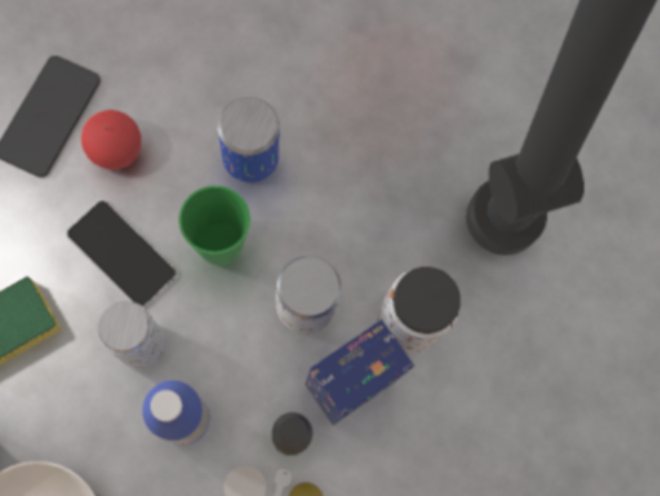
<question>Can you tell me whether point (5,134) or the bottle @ (176,413) is closer to the camera?</question>
<answer>The bottle @ (176,413).</answer>
<question>Range to the jar @ (131,335)?</question>
<answer>About 95 centimetres.</answer>
<question>What's the camera depth reading for point (513,128)?</question>
<answer>About 119 centimetres.</answer>
<question>Please compute the straight-line distance between the bottle @ (176,413) and the jar @ (131,335).</question>
<answer>About 12 centimetres.</answer>
<question>how far point (513,128) from point (173,139)</question>
<answer>About 45 centimetres.</answer>
<question>What is the Euclidean distance between point (5,134) and point (406,262)?</question>
<answer>About 54 centimetres.</answer>
<question>Any idea how far point (308,490) is from point (20,351)?</question>
<answer>About 38 centimetres.</answer>
<question>When you look at this photo, can you tell me which of the two, point (173,139) or point (168,438), is positioned farther away from the camera that took it?</question>
<answer>Point (173,139).</answer>
